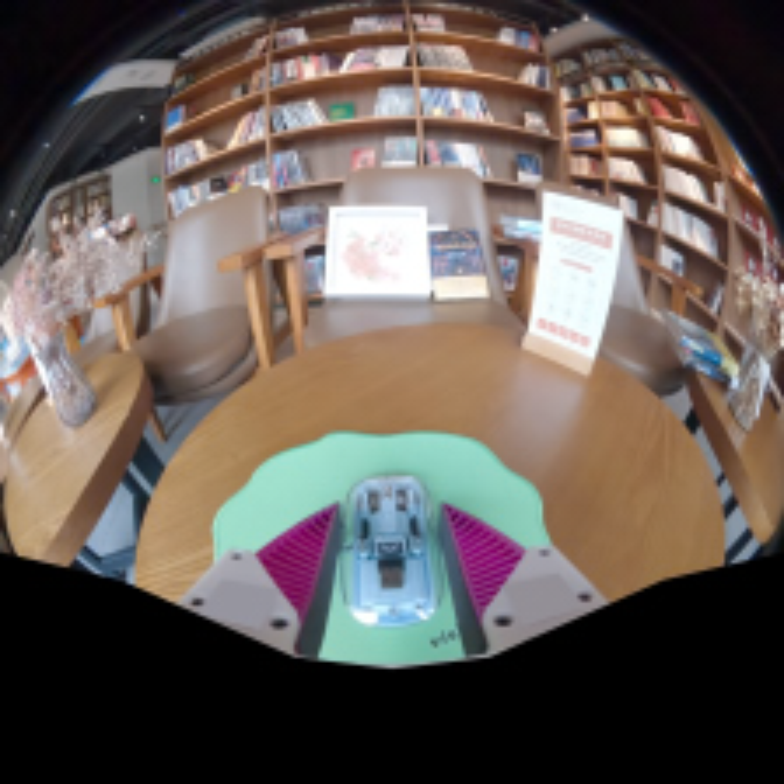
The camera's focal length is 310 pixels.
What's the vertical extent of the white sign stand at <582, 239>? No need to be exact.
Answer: The white sign stand at <582, 239> stands 0.21 meters high.
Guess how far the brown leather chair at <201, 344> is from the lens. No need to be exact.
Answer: The estimated depth of the brown leather chair at <201, 344> from the camera is 0.67 meters.
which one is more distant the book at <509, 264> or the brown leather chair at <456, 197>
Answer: Of the book at <509, 264> and the brown leather chair at <456, 197>, the one farther from the camera is the book.
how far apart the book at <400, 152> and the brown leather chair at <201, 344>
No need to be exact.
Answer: Between the book at <400, 152> and the brown leather chair at <201, 344>, the distance is 1.49 meters.
